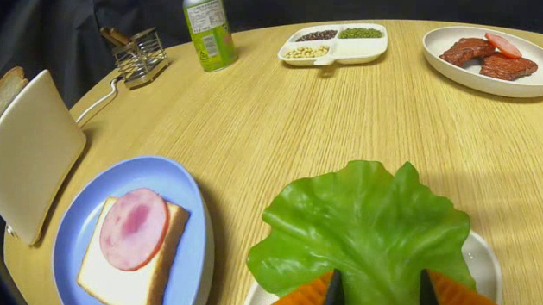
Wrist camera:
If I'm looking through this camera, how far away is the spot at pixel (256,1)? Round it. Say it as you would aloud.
Twenty-five inches
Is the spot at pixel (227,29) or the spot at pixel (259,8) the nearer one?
The spot at pixel (227,29)
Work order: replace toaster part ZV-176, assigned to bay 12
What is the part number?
The part number is ZV-176.
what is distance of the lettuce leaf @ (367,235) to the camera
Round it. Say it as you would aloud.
Five inches
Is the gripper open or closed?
The gripper is open, with its two fingers apart.
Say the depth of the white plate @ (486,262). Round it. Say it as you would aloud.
Four inches
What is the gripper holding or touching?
It seems to be touching or holding a green lettuce leaf.
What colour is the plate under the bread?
Light blue
